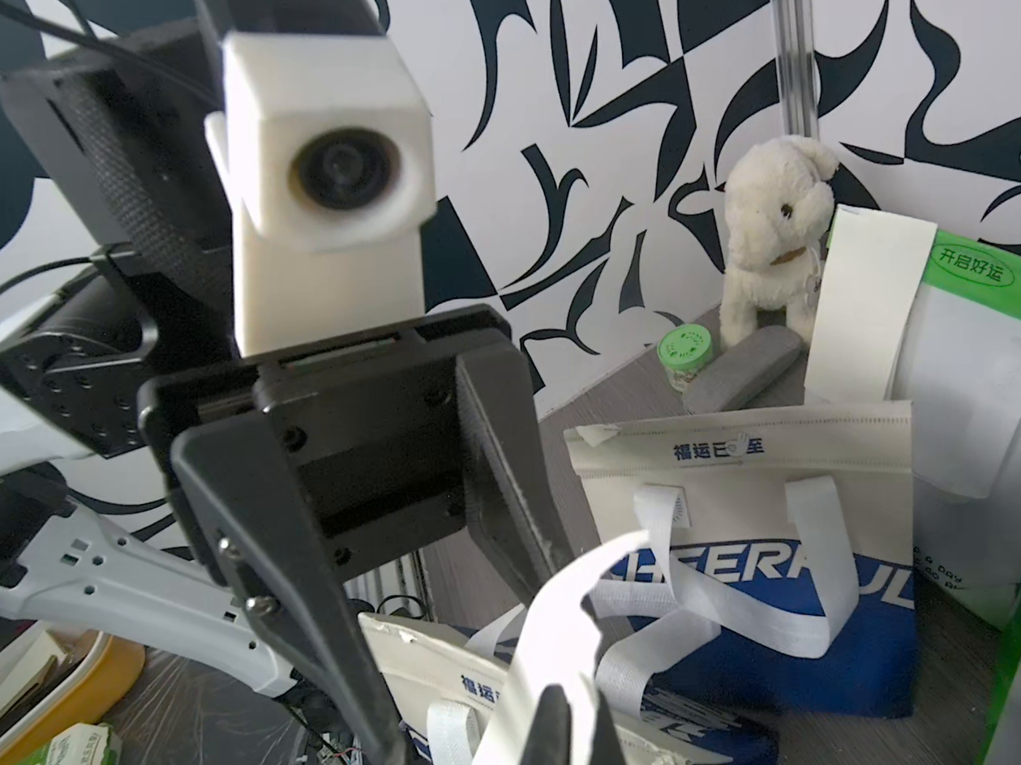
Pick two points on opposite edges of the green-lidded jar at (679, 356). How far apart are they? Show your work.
Physical size ≈ 7.4 cm
Endpoints: (665, 374), (705, 327)
Size in the image = √((705 − 665)² + (374 − 327)²) = 62 px
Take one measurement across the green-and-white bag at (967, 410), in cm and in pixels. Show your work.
Physical size ≈ 22.3 cm
Endpoints: (918, 566), (1016, 256)
Size in the image = √((1016 − 918)² + (566 − 256)²) = 325 px
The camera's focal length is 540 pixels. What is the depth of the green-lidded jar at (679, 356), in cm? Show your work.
Distance from the camera = focal length × physical size / size in the image = 540 × 7.4 / 62 = 64.5 cm
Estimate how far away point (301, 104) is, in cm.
9.6
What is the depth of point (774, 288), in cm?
61.7
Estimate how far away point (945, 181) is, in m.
0.603
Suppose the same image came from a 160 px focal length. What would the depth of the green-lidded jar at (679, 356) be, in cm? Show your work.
Distance from the camera = focal length × physical size / size in the image = 160 × 7.4 / 62 = 19.1 cm
